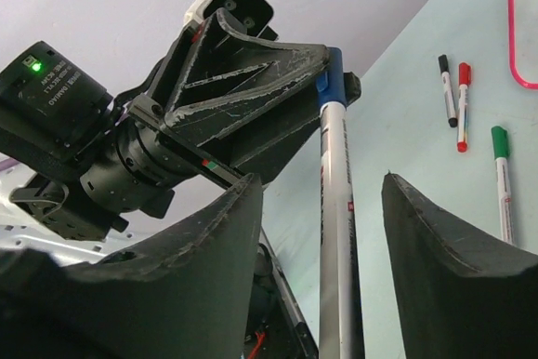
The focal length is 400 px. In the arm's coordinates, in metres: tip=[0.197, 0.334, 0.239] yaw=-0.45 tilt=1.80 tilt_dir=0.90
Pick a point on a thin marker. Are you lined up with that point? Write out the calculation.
Thin marker: at (464, 70)
Going straight down, the gripper lands: below the picture
Gap right in the picture ≈ 0.057 m
Gap up in the picture ≈ 0.345 m
Picture right, in the arm's axes = (cos(yaw), sin(yaw)) = (cos(-0.45), sin(-0.45)) = (0.900, -0.435)
Picture up, in the arm's axes = (-sin(yaw), cos(yaw)) = (0.435, 0.900)
Move = gap right × picture right + gap up × picture up = 0.057 × (0.900, -0.435) + 0.345 × (0.435, 0.900) = (0.201, 0.286) m
New position = tip + move = (0.197, 0.334) + (0.201, 0.286) = (0.398, 0.620) m
Distance to move = √(0.201² + 0.286²) = 0.350 m
Lined up (within 0.02 m)? 0.350 ≥ 0.02, so no
